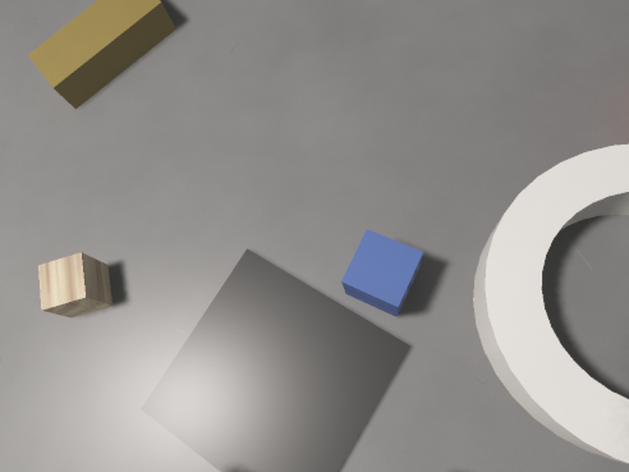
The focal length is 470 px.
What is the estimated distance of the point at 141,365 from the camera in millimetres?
204

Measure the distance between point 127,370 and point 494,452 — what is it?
0.15 m

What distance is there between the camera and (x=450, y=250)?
20.1cm

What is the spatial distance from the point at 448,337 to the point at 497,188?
6.8 centimetres

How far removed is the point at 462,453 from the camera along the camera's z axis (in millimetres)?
176

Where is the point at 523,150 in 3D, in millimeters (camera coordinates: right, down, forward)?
(91, -37, 211)

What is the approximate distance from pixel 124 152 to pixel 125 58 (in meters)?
0.05

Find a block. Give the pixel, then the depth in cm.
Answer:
(74, 285), 19.8 cm

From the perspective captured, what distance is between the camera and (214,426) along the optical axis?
0.621ft

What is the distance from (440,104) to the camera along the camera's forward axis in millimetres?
224

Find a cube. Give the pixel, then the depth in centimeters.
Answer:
(381, 271), 17.9 centimeters

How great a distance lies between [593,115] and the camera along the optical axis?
21.2 centimetres

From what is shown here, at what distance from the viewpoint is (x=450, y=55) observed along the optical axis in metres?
0.23

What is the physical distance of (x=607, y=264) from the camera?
19.1 centimetres

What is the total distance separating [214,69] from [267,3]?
1.88 inches

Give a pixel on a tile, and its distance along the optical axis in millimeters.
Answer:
(275, 386), 191 millimeters

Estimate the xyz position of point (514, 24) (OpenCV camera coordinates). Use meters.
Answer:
(0.095, -0.100, 0.232)
